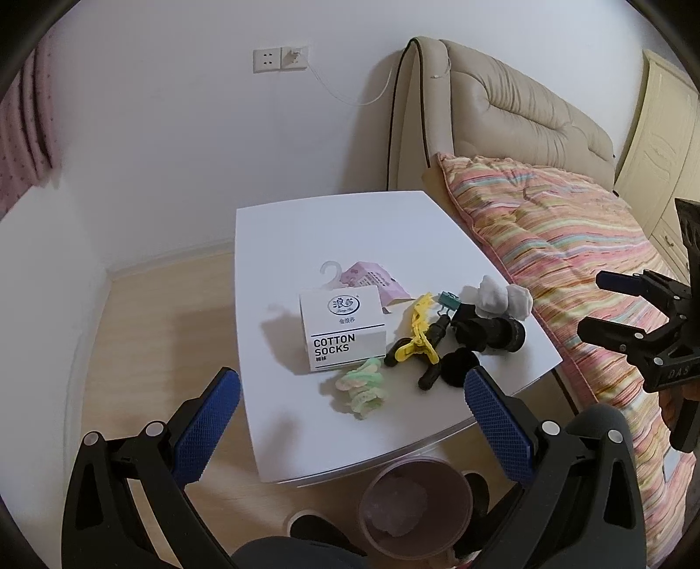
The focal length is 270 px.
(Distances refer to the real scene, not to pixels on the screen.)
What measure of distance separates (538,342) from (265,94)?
0.947m

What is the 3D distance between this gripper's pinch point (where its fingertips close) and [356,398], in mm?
79

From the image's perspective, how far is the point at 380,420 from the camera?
0.206m

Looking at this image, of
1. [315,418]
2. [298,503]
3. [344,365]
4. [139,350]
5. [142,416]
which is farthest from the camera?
[139,350]

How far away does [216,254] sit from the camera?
40.71 inches

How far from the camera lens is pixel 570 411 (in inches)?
14.67

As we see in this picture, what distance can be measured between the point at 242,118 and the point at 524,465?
98.2 centimetres

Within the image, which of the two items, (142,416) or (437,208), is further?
(142,416)

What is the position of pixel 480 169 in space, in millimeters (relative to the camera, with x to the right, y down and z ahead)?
(352, -354, 626)

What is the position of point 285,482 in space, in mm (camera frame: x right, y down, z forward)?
(-52, 144, 168)

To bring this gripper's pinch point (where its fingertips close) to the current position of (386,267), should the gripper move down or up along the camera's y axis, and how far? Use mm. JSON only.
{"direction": "up", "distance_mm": 71}

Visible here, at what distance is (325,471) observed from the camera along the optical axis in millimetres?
175

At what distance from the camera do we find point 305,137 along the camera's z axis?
0.807 m

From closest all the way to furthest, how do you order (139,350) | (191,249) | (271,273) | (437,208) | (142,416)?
1. (271,273)
2. (437,208)
3. (142,416)
4. (139,350)
5. (191,249)

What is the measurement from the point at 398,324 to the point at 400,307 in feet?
0.074

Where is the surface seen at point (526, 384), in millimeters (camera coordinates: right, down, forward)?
(184, 94, 232)

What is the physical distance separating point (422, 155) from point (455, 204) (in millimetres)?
208

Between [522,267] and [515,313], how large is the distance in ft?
1.039

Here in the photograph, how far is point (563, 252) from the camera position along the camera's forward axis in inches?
19.42

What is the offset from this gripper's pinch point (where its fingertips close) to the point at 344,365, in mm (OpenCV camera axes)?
(-8, 24, 94)

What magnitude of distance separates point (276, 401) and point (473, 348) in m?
0.183

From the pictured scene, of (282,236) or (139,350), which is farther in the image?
(139,350)

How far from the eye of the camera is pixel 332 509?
48.8cm

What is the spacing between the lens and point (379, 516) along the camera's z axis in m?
0.464

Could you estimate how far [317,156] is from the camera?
0.877 meters

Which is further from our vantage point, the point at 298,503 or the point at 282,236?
the point at 298,503

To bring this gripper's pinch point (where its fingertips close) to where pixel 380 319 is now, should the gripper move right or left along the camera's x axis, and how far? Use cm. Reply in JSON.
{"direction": "right", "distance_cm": 2.3}
